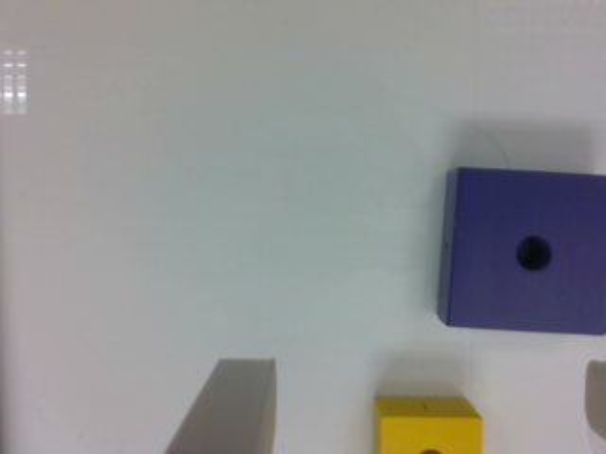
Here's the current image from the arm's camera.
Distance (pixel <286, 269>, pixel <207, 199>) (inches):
2.2
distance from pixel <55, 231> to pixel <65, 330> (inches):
2.1
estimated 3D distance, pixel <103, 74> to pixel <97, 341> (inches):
5.5
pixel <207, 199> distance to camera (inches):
12.0
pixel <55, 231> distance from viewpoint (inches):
12.1
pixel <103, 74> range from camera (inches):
11.9
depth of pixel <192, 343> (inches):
12.2
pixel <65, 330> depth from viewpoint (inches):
12.2
